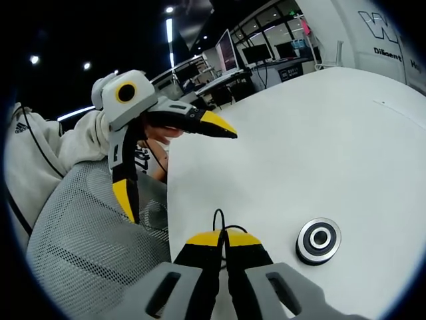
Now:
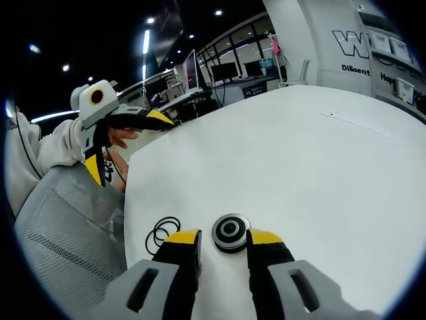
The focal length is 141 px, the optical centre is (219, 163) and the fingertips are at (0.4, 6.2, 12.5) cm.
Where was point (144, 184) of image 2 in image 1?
[186, 175]
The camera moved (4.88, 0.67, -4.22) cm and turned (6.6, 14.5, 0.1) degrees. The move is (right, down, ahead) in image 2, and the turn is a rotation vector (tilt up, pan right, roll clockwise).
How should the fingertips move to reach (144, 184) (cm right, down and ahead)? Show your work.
In image 1: (186, 175)
Lens distortion: too large to triangulate
Depth ≈ 29.2 cm
Right of the camera ≈ -17.3 cm
Down from the camera ≈ 4.8 cm
Offset = (right, down, depth) - fingertips = (-17.3, 4.8, 29.2) - (0.4, 6.2, 12.5) = (-17.7, -1.4, 16.7) cm
If I closed now, would that point be between the fingertips? no
